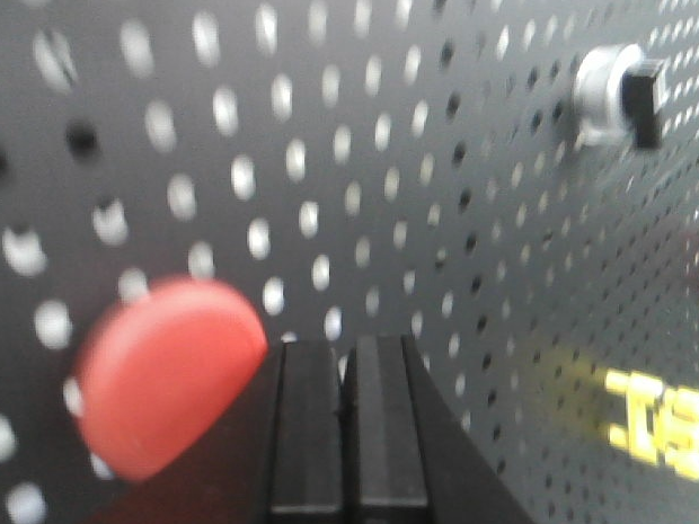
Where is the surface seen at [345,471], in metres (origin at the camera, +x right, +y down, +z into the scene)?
(-0.001, 0.028, 0.075)

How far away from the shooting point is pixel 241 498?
6.3 centimetres

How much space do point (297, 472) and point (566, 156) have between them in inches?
7.33

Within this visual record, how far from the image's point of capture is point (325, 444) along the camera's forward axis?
80mm

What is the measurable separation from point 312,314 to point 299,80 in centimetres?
6.0

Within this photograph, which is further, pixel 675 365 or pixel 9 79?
pixel 675 365

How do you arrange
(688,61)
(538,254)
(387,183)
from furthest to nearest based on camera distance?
(688,61) → (538,254) → (387,183)

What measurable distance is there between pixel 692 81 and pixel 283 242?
0.890ft

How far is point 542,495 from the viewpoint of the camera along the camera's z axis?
24.6 centimetres

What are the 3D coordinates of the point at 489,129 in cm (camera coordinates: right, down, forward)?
(4.7, -4.5, 18.5)

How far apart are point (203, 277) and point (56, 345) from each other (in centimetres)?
3.2

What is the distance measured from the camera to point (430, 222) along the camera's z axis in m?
0.17

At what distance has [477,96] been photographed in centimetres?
17.8

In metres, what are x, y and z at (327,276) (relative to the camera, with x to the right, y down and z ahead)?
(-0.006, 0.004, 0.149)

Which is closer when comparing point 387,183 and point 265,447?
point 265,447

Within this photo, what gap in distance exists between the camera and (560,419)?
0.814ft

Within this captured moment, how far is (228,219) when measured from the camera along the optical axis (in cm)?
12.8

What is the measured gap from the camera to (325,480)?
2.86 inches

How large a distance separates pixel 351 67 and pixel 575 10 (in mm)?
116

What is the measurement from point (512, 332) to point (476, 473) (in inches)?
5.82

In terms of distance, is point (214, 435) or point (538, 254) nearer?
point (214, 435)

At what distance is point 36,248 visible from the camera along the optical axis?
4.14 inches

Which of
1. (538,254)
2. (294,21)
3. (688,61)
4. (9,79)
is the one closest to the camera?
(9,79)
